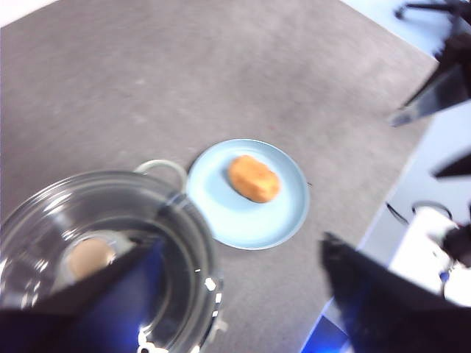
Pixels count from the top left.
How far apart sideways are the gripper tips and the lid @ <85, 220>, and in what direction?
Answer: 18.9 centimetres left
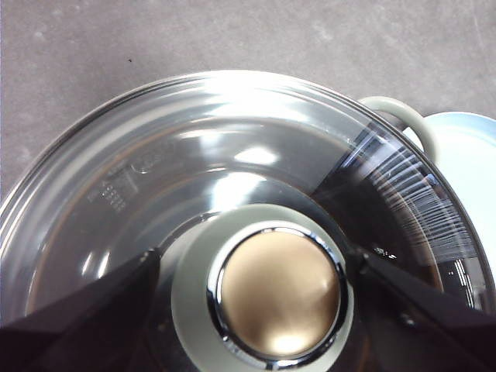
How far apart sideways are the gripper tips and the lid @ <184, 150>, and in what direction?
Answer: 3.7 centimetres left
